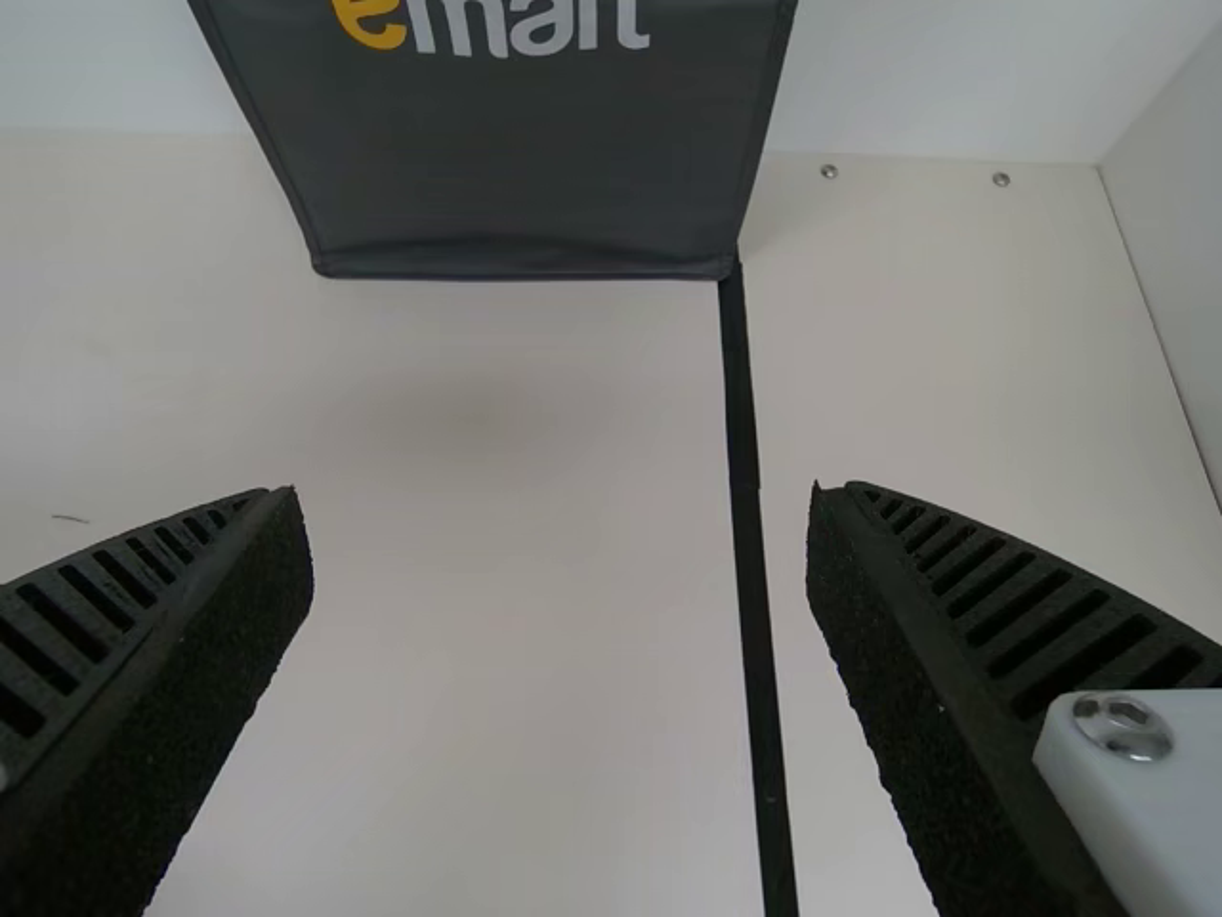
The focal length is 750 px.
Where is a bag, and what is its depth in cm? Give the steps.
Position in the image: (447, 138)
Endpoints: (258, 139), (762, 139)
Size in pixels = 762 - 258 = 504 px
Actual size: about 29.0 cm
Distance from the camera = focal length * actual size / size in pixels = 750 * 29.0 / 504 = 43.2 cm
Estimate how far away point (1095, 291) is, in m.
0.554
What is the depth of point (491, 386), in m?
0.495
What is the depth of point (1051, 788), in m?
0.063
